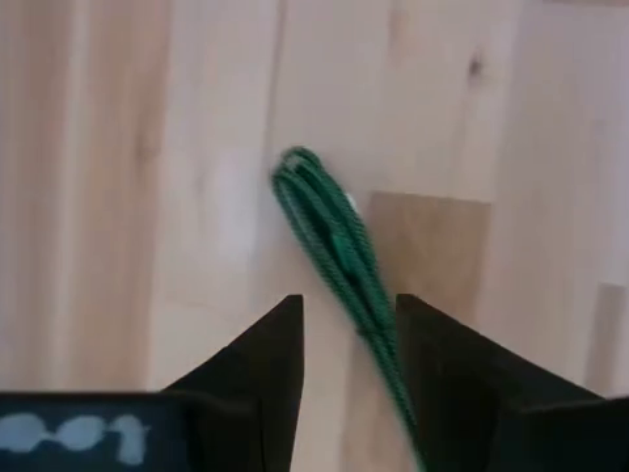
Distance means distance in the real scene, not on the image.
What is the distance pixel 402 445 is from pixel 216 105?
158mm

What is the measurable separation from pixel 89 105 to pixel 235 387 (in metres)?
0.164

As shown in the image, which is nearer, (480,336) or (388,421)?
(480,336)

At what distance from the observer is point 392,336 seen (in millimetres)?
165

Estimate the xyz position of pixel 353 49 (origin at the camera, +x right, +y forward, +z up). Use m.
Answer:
(0.015, 0.165, 0.072)

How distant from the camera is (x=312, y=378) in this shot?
17.5 cm

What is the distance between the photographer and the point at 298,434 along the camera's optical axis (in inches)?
6.99

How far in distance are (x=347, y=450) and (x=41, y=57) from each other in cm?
21.1

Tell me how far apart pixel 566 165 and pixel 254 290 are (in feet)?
0.427

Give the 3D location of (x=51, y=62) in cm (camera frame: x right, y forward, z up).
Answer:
(-11.2, 18.0, 7.4)

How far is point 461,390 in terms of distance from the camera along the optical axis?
0.070m

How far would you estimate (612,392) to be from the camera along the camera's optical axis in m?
0.161

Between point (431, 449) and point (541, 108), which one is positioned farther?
point (541, 108)

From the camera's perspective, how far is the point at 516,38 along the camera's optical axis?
0.157m

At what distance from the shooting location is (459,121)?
6.37 inches

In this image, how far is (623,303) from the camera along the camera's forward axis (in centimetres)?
15.9

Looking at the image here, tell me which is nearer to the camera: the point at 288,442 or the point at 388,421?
the point at 288,442

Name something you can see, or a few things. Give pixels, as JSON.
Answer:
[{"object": "coiled green cable", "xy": [338, 256]}]
